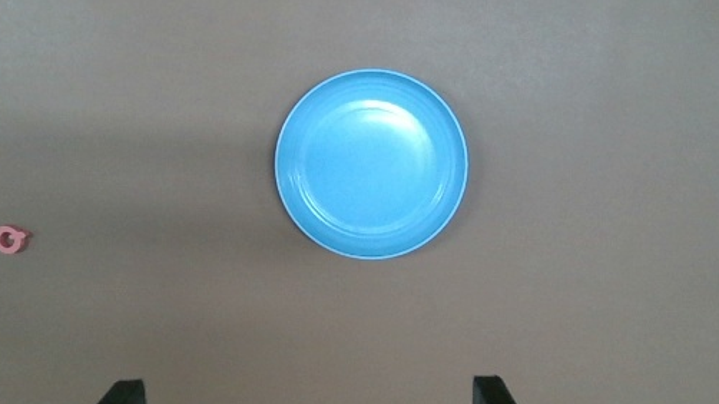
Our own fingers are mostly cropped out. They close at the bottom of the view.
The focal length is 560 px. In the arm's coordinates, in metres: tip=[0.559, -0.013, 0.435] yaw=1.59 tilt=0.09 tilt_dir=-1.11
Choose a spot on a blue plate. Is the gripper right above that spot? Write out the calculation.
Blue plate: pixel (371, 165)
Where the gripper would land: (365, 177)
Offset right in the image ≈ 0.006 m
Offset up in the image ≈ 0.012 m
Image right, in the arm's axes = (cos(yaw), sin(yaw)) = (cos(1.59), sin(1.59)) = (-0.019, 1.000)
Image up, in the arm's axes = (-sin(yaw), cos(yaw)) = (-1.000, -0.019)
Move = offset right × image right + offset up × image up = 0.006 × (-0.019, 1.000) + 0.012 × (-1.000, -0.019) = (-0.012, 0.006) m
New position = tip + move = (0.559, -0.013) + (-0.012, 0.006) = (0.547, -0.007) m
Distance to move = √((-0.012)² + 0.006²) = 0.013 m
Lined up (within 0.02 m)? 0.013 < 0.02, so yes
